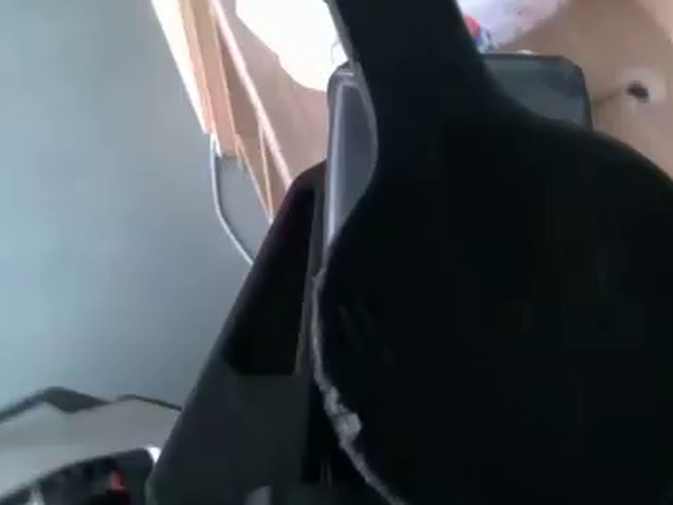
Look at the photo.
- dist the surface at <148, 173> to the surface at <291, 6>, in meters?
= 0.94
- dist the surface at <94, 263> to the surface at <83, 297>, in meters?
= 0.08
- dist the surface at <125, 261> to the surface at <113, 83>, in meters?
= 0.50
- Out of the surface at <171, 391> and the surface at <148, 173>, which one is the farther away?
= surface at <148, 173>
- Give me the range from the camera to the surface at <113, 83>. [meters]
= 1.51
- Depth comparison between the surface at <94, 263> and the surface at <291, 6>: which is farther?
= surface at <94, 263>
